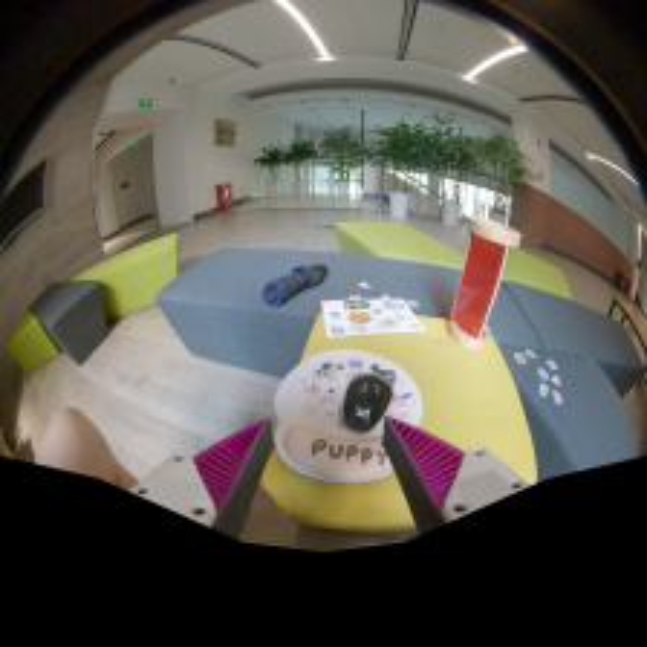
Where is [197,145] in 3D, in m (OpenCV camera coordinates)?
(-2.505, -3.517, 3.576)

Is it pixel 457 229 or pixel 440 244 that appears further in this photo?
pixel 457 229

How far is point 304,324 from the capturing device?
68.6 centimetres

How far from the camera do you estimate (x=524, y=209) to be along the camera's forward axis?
10.223 ft

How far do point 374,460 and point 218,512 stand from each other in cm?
24.4

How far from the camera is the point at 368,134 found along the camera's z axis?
513.1cm

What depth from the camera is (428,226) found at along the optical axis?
10.968 ft

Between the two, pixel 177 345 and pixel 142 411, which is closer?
pixel 142 411

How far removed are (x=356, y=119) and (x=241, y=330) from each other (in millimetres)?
6879

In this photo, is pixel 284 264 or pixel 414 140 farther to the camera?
pixel 414 140

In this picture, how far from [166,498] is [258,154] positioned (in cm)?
732.8

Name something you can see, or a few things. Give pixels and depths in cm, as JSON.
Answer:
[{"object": "yellow table", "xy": [463, 391], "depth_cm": 37.4}, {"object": "green bench", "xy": [116, 281], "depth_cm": 116.3}, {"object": "red upright box", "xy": [480, 281], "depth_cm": 40.5}, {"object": "round white mat", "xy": [324, 434], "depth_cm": 30.8}, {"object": "black mouse", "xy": [368, 402], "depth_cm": 31.7}]

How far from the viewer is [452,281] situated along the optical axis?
0.82 metres

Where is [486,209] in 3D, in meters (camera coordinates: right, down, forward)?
(3.090, -2.156, 3.683)

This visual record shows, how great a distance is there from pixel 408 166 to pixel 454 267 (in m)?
3.24

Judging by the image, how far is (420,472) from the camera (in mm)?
88

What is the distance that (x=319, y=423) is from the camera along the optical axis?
1.090 feet

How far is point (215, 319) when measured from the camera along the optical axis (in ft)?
2.57
